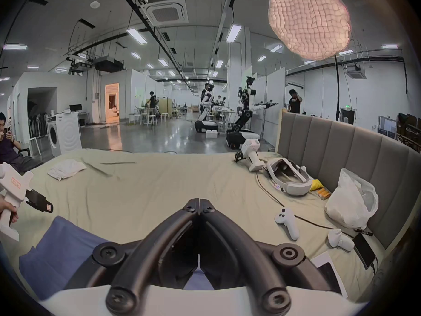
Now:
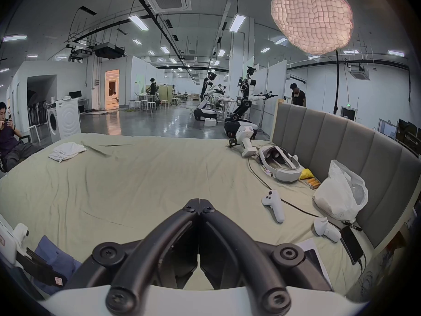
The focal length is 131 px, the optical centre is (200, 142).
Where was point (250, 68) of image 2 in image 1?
[249, 78]
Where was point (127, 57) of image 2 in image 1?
[126, 71]
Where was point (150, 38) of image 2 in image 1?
[149, 51]
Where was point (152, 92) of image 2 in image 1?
[152, 105]
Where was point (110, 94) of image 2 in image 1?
[110, 107]
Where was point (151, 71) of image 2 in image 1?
[150, 84]
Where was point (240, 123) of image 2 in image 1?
[242, 133]
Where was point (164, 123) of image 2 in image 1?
[165, 136]
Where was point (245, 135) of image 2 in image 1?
[252, 149]
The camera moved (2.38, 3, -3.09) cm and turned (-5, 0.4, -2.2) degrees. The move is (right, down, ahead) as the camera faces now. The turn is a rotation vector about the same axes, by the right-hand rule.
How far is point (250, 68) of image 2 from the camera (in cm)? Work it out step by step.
Same point in image 1: (249, 78)
Lens distortion: too large to triangulate
Estimated depth ≈ 228.2 cm
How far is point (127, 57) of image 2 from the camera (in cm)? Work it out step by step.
Same point in image 1: (126, 71)
Lens distortion: too large to triangulate
Estimated depth ≈ 520.4 cm
